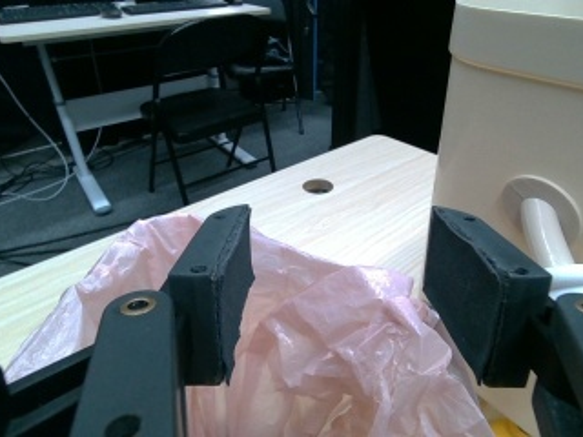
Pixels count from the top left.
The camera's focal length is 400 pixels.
Okay, how far behind the spot at pixel x=19, y=330 does the spot at pixel x=292, y=206 sit? A rough figure will do. Don't use digits.
nineteen centimetres
Is the gap between the camera and the spot at pixel x=523, y=224 smaller than 40 centimetres? Yes or no?
yes
From the camera, how far is the spot at pixel x=272, y=119? A rough figure will do. Don't use digits.
two hundred sixty-five centimetres
The spot at pixel x=357, y=213 is how far from the camera? A rough figure will do. Don't use digits.
fifty-eight centimetres
Is the spot at pixel x=97, y=115 nearer the camera than the spot at pixel x=17, y=405, or is it the reverse?
the spot at pixel x=17, y=405
How far would I have to move to get from the spot at pixel x=272, y=119 to the spot at pixel x=17, y=405 in a straight line? A rough figure will do. Don't use digits.
two hundred sixty-eight centimetres
How far is the spot at pixel x=19, y=330 away from the spot at pixel x=523, y=224? A rough figure will do. Don't use digits.
forty-seven centimetres
